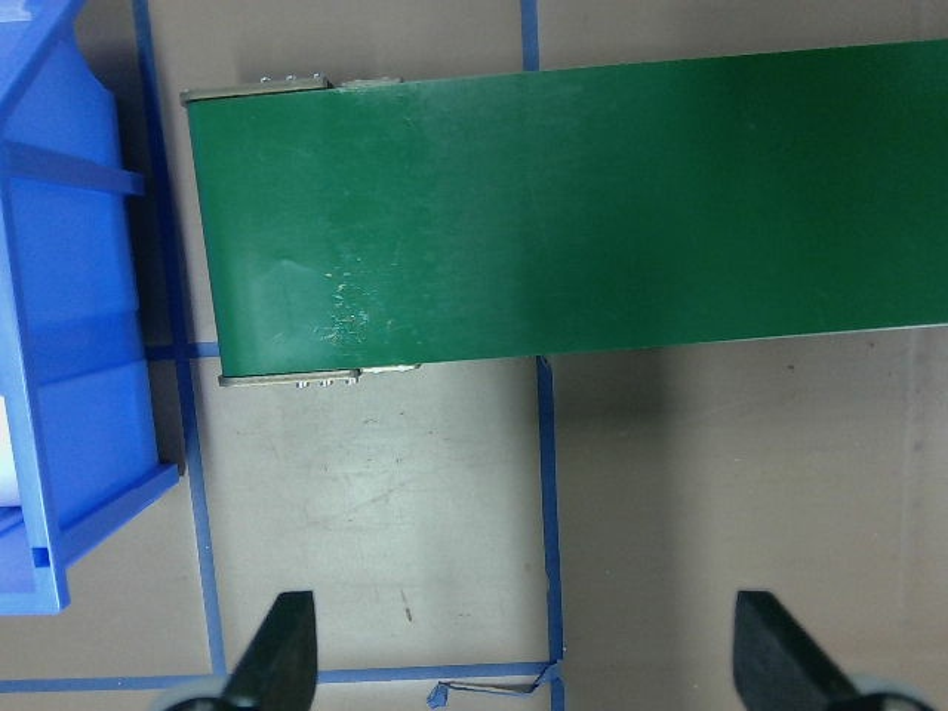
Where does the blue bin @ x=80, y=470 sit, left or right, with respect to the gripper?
left
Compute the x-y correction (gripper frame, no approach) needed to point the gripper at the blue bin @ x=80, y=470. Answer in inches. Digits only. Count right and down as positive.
(-9.1, 1.1)
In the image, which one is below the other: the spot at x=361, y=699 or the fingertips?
the spot at x=361, y=699
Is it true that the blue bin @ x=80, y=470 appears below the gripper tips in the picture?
no
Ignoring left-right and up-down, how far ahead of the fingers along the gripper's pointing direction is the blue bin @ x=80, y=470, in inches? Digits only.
8.3
